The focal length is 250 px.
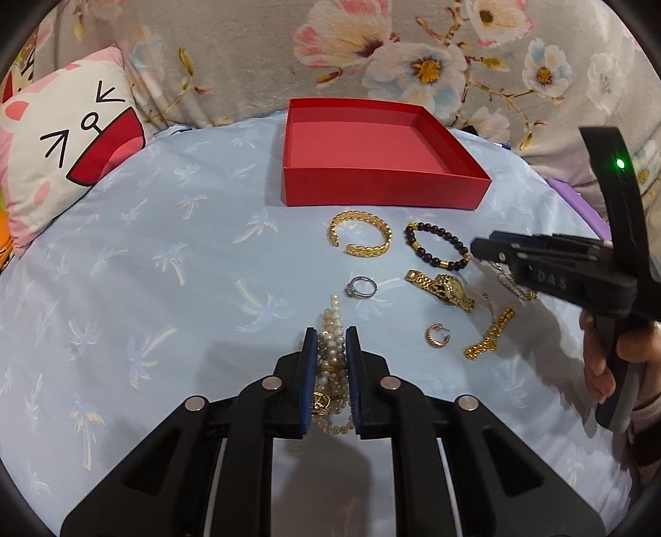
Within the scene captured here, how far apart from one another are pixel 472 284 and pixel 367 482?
18.0 cm

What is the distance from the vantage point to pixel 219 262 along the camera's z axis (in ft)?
0.649

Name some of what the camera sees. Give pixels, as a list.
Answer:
- dark bead bracelet [437, 246]
- cat-face pillow [70, 153]
- thin gold chain [517, 289]
- gold cuff bracelet [360, 234]
- pearl bracelet [333, 331]
- gold chain bracelet [492, 333]

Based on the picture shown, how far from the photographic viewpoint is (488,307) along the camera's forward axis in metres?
0.186

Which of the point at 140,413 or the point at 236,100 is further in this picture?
the point at 236,100

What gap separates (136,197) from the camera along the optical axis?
26.3 cm

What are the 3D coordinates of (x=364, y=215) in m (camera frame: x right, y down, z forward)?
(0.034, -0.052, 0.248)

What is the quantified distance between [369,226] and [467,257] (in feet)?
0.338

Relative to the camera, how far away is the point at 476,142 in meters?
0.422

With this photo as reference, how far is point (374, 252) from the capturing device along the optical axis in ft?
0.707

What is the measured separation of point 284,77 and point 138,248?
41.2 centimetres

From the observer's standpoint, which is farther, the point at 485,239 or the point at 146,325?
the point at 485,239

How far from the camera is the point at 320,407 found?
9.6 cm

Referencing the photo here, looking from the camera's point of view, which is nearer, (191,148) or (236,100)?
(191,148)

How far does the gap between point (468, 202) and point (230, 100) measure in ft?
1.571

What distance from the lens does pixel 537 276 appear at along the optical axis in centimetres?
10.9

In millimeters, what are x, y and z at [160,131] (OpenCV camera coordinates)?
(-395, -316, 427)

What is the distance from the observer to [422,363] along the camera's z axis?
0.498 ft
